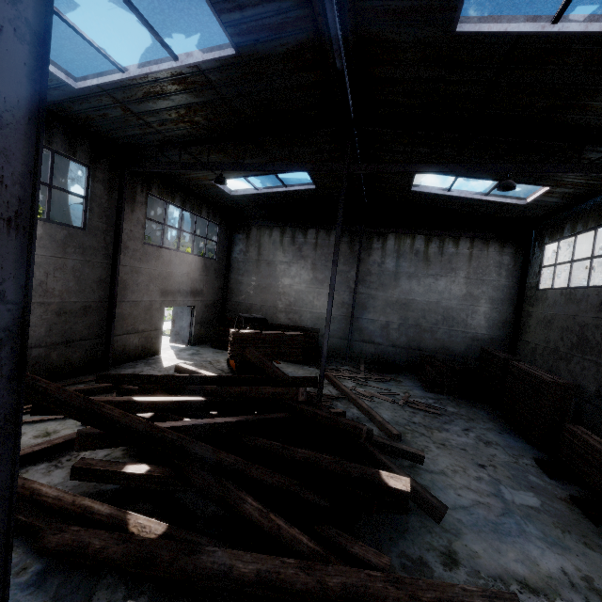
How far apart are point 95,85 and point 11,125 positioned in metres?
8.69

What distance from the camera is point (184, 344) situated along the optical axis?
1619cm

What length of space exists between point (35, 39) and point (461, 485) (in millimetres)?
8328

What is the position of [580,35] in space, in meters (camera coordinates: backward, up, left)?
(-4.89, 4.32, -4.55)

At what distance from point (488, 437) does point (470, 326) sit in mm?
7600

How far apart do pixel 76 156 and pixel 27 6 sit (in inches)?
413

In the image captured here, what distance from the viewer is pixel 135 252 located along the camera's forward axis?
38.7 ft

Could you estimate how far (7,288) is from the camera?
1.15 meters

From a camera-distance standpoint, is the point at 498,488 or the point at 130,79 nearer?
the point at 498,488

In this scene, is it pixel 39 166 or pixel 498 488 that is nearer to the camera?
pixel 39 166

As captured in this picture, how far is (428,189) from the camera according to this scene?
1281 cm

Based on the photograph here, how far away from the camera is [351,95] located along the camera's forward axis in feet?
25.1

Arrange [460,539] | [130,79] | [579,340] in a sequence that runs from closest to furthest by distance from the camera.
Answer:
[460,539], [130,79], [579,340]

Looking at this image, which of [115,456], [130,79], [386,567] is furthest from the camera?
[130,79]

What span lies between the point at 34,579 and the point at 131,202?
10926mm

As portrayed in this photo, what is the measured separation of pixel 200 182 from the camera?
1360 centimetres

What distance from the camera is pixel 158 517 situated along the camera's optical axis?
14.2ft

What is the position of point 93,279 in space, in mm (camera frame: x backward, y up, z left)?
(-10195, 717, 7025)

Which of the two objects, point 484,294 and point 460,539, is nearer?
point 460,539

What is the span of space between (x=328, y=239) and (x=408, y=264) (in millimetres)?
4550

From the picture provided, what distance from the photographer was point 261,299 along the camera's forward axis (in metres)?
18.1

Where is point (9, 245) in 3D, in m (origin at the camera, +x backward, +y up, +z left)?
(-1.14, 0.21, 1.10)

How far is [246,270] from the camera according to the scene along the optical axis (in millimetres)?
18328
